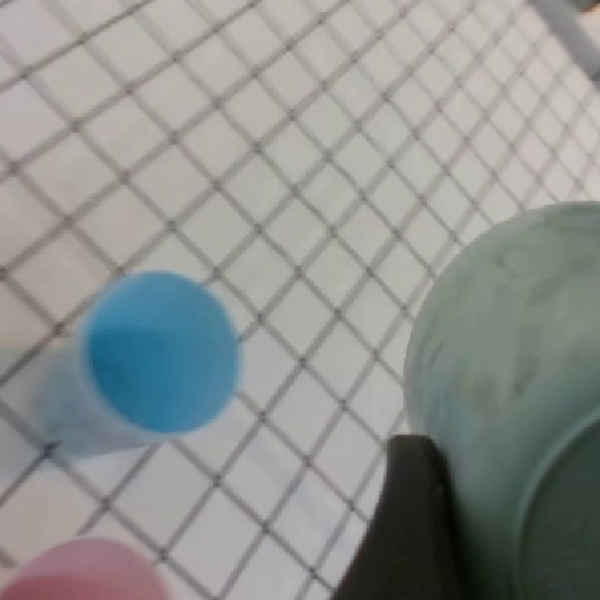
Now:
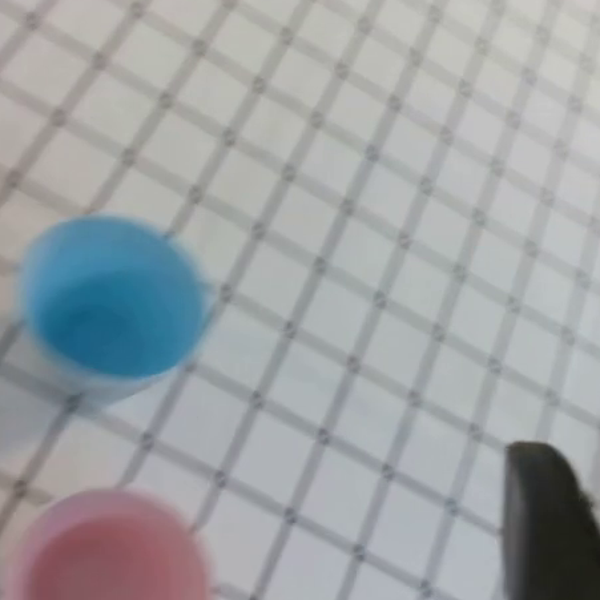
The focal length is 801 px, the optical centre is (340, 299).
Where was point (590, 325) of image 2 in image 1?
hidden
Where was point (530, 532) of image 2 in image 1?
on the gripper
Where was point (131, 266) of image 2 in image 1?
[155, 326]
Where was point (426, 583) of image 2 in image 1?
out of view
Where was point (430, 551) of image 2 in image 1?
out of view
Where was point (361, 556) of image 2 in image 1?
out of view
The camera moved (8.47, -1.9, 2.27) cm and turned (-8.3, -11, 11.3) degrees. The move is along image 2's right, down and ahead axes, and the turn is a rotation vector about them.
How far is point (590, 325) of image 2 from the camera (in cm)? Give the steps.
Same point in image 1: hidden, so can't triangulate
Depth ~ 53.4 cm
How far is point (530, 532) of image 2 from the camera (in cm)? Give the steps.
Same point in image 1: it moves with the camera, so can't triangulate
Depth ~ 8.5 cm
